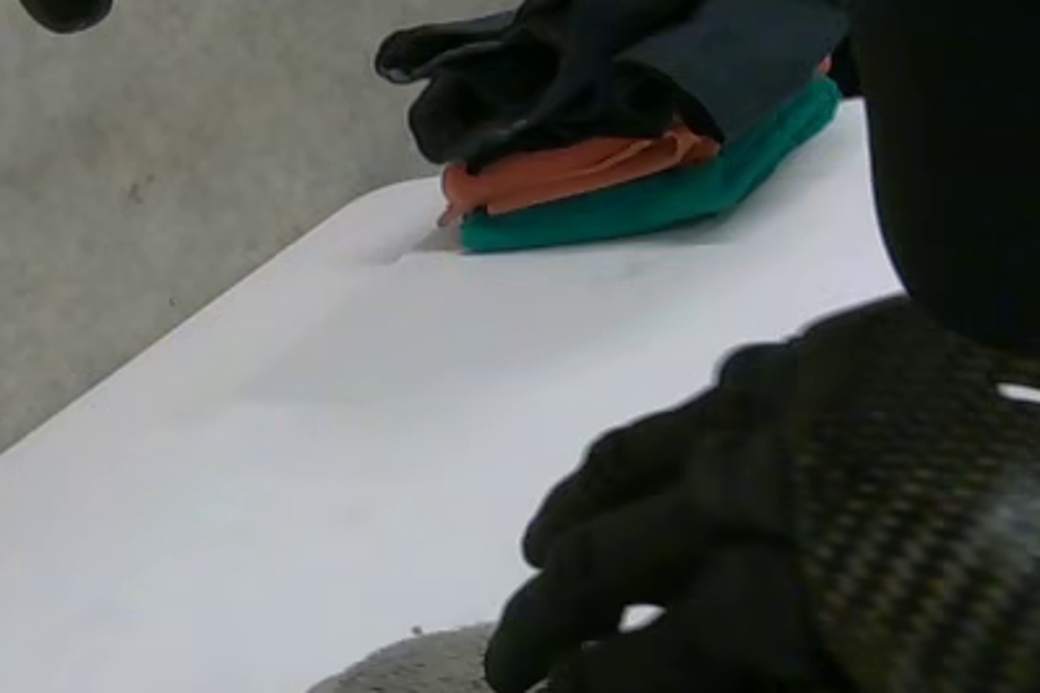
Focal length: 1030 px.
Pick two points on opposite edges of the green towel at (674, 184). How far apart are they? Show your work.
True size ≈ 21.8 cm
Opposite edges: (511, 249), (826, 125)
Apparent size = √((826 - 511)² + (249 - 125)²) = 339 px
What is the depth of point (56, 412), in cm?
70.8
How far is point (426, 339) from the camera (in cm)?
57.6
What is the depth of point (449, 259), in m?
0.691
